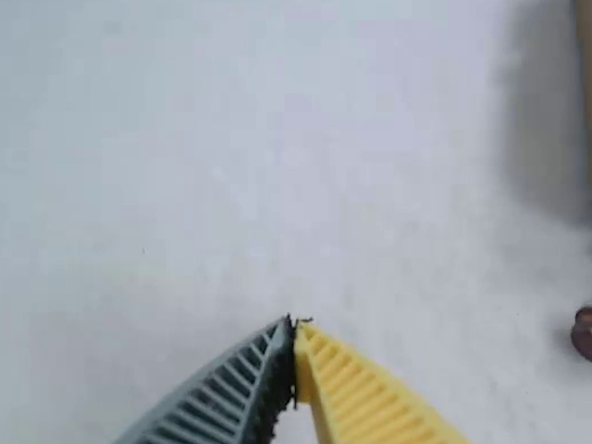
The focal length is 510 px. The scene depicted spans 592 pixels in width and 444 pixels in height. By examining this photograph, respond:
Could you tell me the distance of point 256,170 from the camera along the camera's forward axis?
0.24m

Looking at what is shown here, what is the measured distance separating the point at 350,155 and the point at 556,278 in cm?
10.0

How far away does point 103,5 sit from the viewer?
0.35m

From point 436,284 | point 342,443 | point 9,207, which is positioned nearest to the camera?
point 342,443

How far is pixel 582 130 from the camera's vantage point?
0.21 metres

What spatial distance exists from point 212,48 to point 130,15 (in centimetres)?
7.4

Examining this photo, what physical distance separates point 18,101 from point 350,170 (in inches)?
8.18

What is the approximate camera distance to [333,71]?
0.869 ft

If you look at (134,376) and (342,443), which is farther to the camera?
(134,376)

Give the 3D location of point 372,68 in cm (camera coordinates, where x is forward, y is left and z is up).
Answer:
(25.9, -3.9, 7.7)

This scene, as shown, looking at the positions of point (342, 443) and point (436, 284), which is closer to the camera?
point (342, 443)

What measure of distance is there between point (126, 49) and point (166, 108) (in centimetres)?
6.4

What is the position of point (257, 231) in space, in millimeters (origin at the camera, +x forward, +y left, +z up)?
(222, 16, -4)

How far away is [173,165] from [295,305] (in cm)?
10.1

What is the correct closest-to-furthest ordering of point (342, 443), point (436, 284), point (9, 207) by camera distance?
point (342, 443)
point (436, 284)
point (9, 207)

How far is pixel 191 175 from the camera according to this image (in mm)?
248

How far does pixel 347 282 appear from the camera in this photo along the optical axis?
0.20 meters

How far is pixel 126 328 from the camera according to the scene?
21.1cm

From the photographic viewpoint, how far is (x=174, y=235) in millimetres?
231

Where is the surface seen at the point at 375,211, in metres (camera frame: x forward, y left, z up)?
(0.214, -0.033, 0.005)

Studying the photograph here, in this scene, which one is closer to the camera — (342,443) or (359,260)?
(342,443)

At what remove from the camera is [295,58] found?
0.908ft

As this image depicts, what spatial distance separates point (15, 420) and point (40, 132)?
158mm
